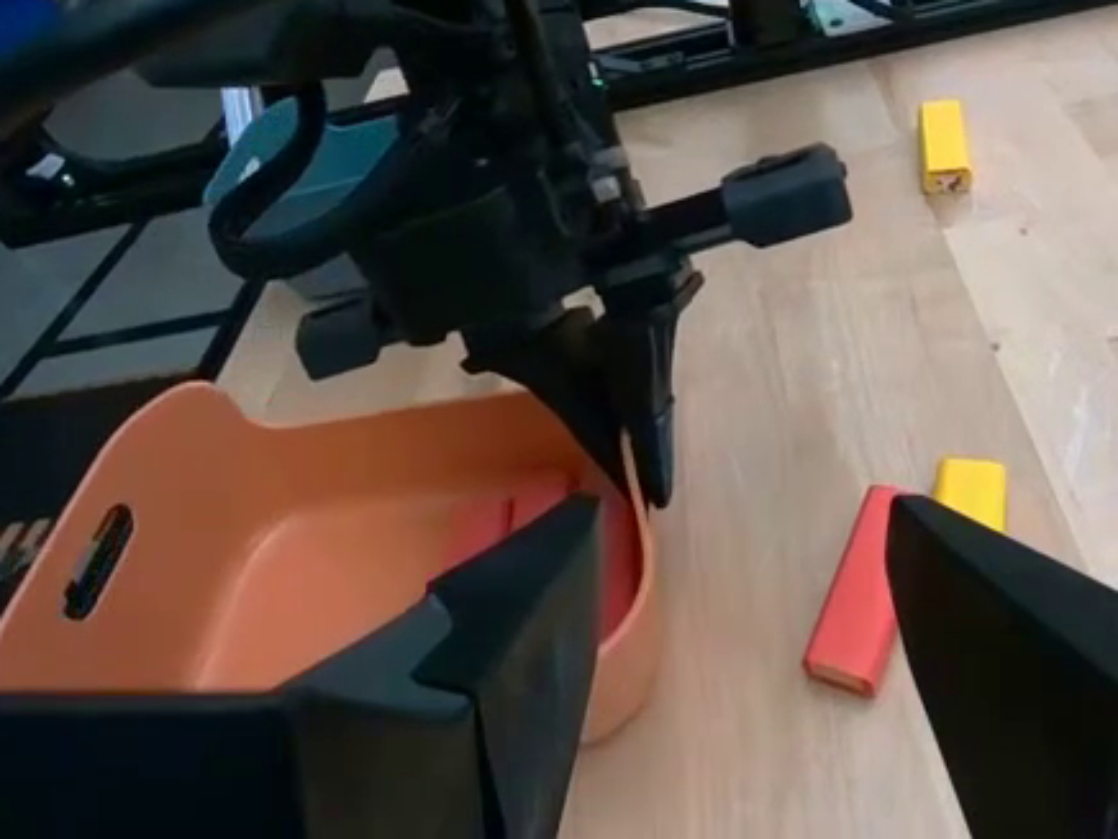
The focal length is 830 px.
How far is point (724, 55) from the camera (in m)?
0.597
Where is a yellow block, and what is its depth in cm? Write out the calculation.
Location: (970, 483)
Opposite edges: (934, 492), (1003, 497)
Size in pixels = √((1003 - 934)² + (497 - 492)²) = 69 px
True size ≈ 2.4 cm
Depth = focal length · true size / size in pixels = 830 · 2.4 / 69 = 28.9 cm
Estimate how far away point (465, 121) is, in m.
0.223
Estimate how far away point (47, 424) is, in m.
1.935
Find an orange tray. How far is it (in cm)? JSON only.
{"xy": [298, 527], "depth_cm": 37.1}
